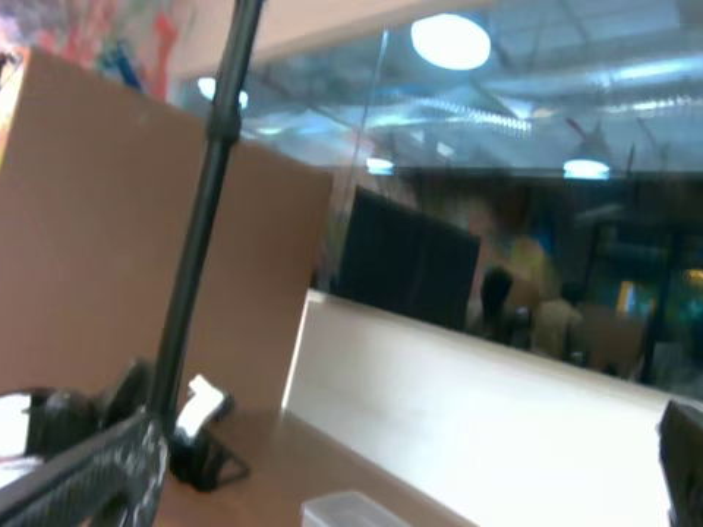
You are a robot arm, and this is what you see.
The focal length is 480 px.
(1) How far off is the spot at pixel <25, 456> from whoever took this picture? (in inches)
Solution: About 22.6 inches
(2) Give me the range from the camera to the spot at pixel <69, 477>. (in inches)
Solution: About 2.9 inches
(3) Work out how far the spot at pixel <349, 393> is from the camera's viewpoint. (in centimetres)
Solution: About 136.8 centimetres
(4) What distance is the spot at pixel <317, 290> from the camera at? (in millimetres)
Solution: About 1576 millimetres
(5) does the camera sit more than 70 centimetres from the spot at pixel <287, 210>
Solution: Yes
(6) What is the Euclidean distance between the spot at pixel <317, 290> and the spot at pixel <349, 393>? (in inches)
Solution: About 14.4 inches
